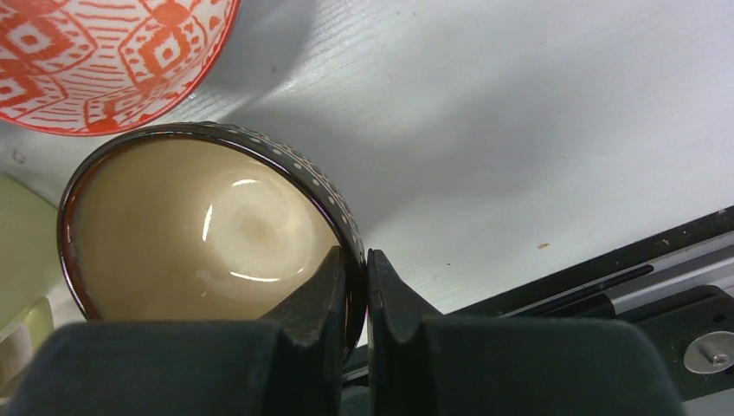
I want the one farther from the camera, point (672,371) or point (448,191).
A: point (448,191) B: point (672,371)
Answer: B
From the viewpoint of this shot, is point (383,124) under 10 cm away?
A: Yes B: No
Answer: B
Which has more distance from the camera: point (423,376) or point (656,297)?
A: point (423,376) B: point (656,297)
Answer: B
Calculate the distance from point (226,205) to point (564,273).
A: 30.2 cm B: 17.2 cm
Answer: B
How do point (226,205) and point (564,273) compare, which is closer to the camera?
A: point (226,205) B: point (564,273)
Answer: A
